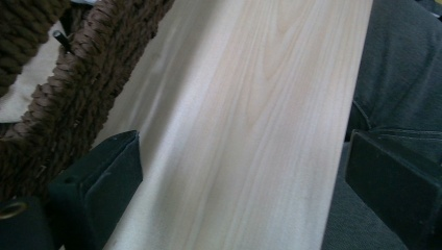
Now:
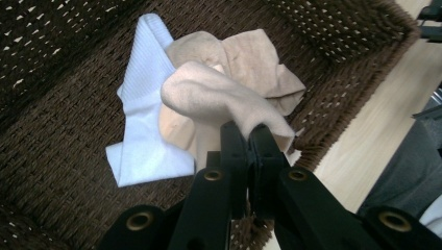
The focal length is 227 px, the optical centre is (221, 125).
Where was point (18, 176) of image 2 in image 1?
out of view
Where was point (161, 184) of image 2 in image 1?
out of view
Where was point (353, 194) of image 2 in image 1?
[332, 87]
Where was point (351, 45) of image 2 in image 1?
out of view
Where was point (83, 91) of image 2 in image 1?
out of view
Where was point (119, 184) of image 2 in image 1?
out of view
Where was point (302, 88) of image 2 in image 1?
out of view
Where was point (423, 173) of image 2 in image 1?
[430, 46]
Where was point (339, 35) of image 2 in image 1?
out of view
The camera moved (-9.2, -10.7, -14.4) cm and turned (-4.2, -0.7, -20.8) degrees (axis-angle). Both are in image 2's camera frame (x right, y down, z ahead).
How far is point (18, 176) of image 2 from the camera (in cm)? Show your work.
In image 1: out of view, so can't triangulate
Depth ≈ 23.3 cm
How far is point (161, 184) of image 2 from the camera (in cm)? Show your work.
In image 1: out of view, so can't triangulate
Depth ≈ 26.1 cm
